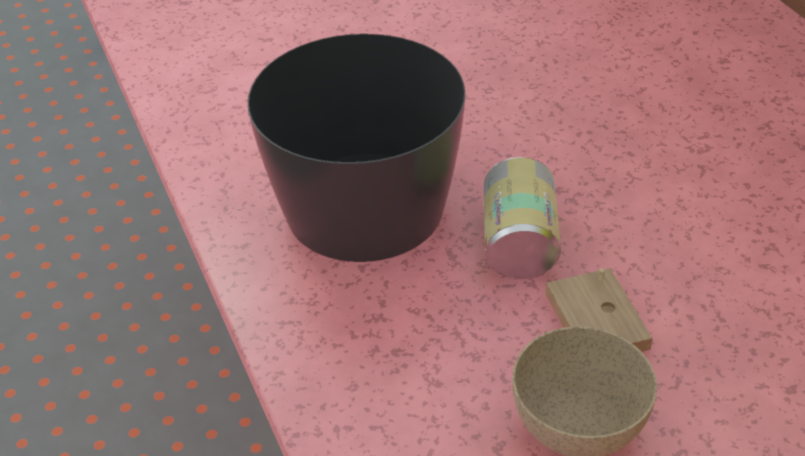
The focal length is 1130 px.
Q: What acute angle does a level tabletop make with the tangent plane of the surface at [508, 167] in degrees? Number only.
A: 20
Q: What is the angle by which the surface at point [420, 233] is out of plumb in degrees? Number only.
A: 12
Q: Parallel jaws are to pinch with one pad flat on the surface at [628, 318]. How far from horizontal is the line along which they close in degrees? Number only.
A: 90
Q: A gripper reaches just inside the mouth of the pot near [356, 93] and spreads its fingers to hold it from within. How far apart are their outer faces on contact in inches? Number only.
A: 8.4
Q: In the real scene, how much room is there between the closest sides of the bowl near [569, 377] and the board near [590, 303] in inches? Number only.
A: 0.6
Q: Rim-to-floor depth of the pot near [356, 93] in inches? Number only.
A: 5.7
